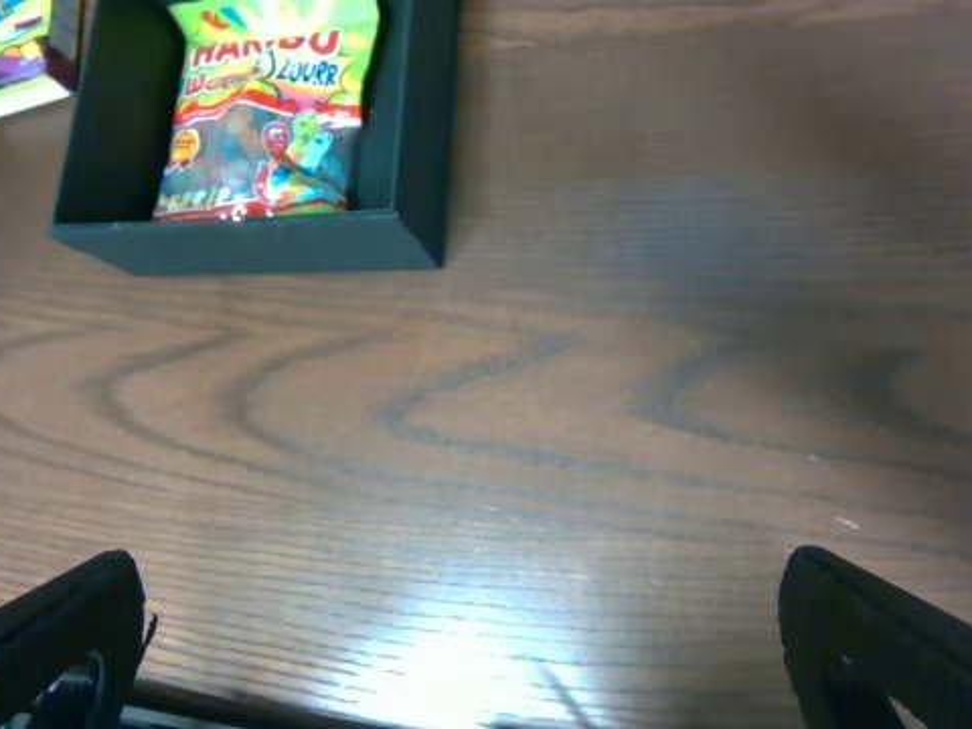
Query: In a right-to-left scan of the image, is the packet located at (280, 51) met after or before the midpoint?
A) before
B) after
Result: B
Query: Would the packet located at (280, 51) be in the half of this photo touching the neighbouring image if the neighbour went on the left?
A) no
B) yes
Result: B
